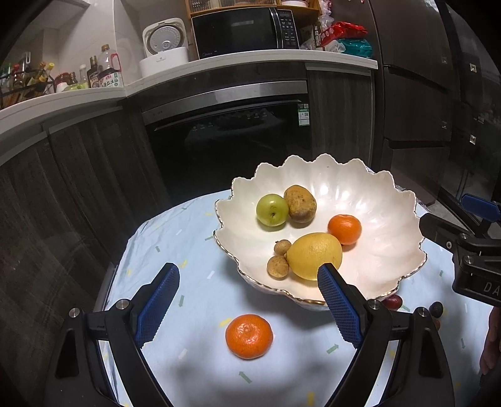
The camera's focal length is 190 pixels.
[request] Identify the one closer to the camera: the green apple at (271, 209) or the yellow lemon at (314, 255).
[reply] the yellow lemon
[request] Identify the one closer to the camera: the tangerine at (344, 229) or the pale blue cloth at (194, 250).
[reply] the tangerine
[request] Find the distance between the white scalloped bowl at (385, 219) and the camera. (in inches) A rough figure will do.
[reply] about 10 inches
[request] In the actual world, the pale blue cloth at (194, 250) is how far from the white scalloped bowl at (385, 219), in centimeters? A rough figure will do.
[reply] about 30 centimeters
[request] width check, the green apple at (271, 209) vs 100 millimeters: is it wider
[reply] no
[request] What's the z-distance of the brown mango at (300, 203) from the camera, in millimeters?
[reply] about 277 millimeters
